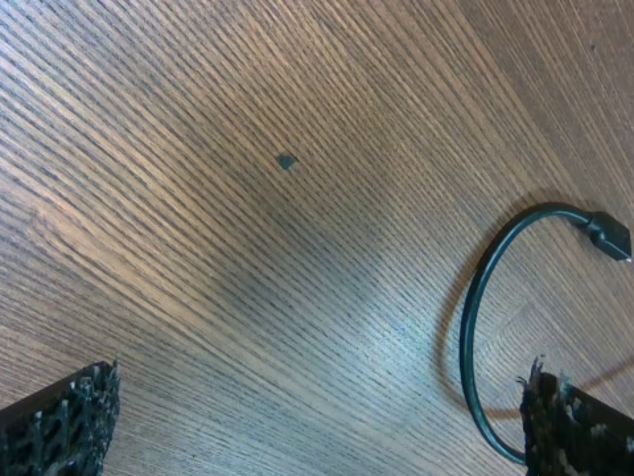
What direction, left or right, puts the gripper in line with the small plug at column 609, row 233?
right
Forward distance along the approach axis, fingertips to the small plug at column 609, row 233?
9.7cm
